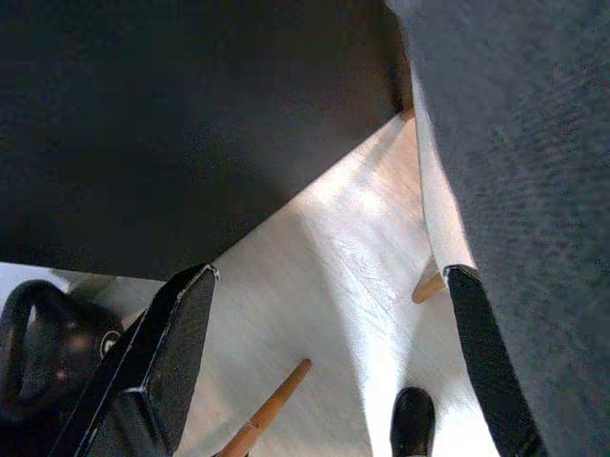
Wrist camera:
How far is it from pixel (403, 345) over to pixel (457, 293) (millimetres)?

622 mm

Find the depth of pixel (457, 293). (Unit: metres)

0.098 m

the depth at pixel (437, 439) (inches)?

25.0 in

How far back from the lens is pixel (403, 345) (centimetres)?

67.7 cm

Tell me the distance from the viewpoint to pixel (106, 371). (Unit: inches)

2.8 in

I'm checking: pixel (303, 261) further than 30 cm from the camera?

Yep

